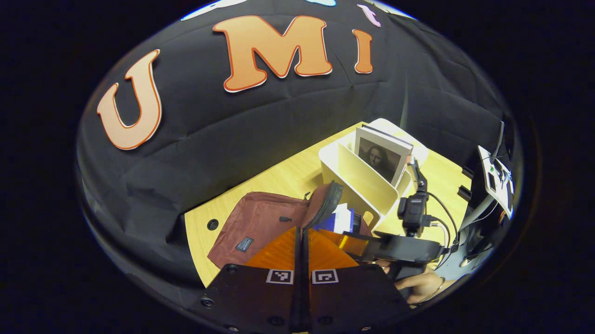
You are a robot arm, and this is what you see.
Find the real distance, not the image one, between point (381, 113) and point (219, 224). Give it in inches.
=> Approx. 48.0 inches.
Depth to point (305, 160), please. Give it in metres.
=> Approx. 0.666 metres.
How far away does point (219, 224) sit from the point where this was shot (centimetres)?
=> Approx. 47.5 centimetres.
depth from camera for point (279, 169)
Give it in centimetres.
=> Approx. 65.1 centimetres.
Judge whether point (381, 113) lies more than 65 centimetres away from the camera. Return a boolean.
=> True
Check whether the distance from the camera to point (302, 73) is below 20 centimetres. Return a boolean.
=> False
